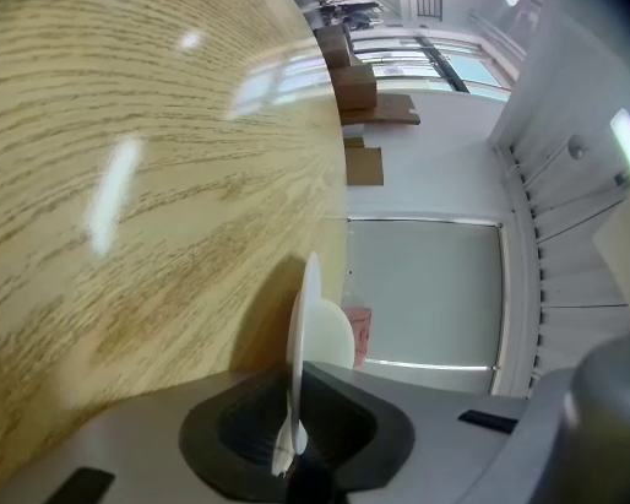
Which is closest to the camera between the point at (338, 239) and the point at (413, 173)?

The point at (338, 239)

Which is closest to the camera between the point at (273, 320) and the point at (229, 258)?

The point at (229, 258)

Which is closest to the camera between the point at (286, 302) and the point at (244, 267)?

The point at (244, 267)

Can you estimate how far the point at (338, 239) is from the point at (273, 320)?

28.4 centimeters

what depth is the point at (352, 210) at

221.5 centimeters

